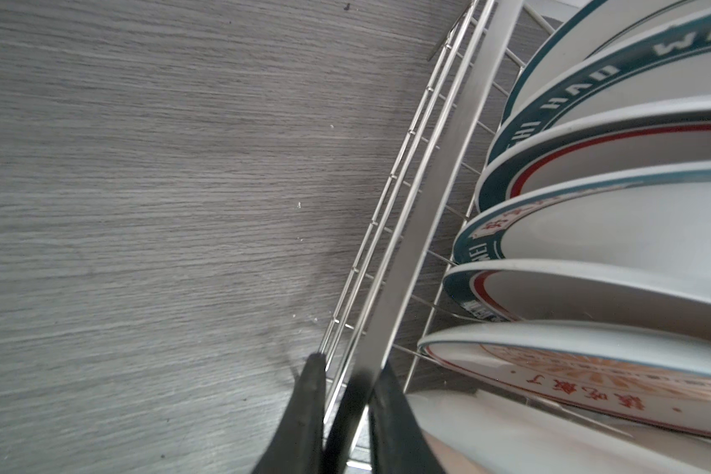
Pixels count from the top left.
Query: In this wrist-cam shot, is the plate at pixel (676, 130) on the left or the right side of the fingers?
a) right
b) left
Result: a)
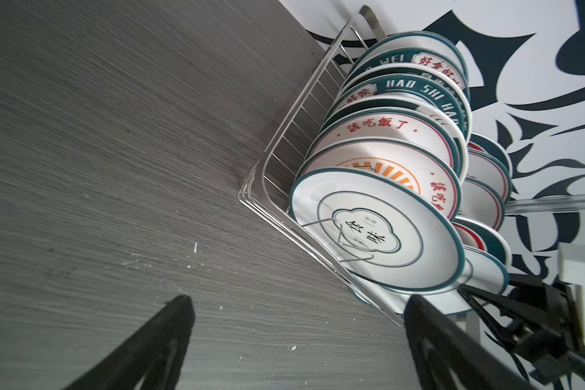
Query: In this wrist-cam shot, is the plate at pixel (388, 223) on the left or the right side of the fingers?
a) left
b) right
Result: b)
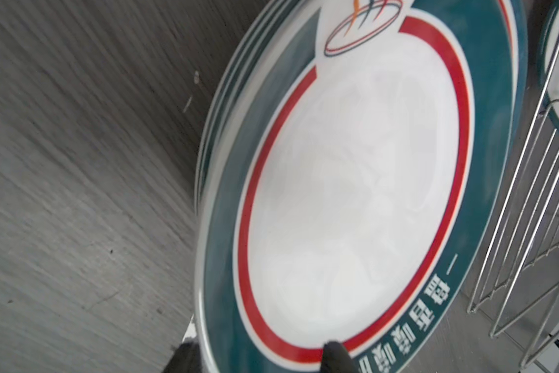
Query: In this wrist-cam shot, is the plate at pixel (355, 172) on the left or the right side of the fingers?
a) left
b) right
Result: b)
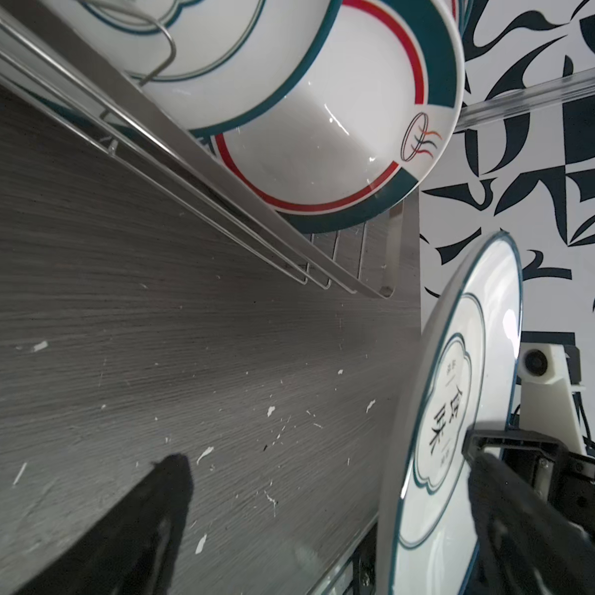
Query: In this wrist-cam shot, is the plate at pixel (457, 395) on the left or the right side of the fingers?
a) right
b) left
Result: a)
